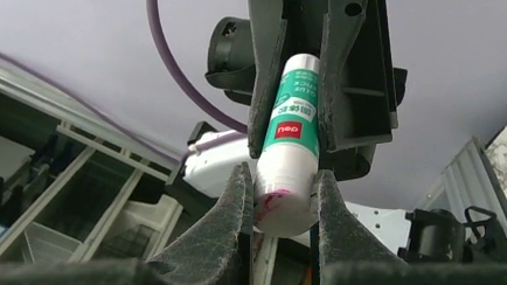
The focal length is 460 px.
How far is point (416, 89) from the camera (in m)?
0.770
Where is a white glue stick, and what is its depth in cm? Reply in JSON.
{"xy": [289, 161], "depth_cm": 13.6}
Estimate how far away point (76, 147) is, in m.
2.752
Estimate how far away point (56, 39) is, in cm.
76.3
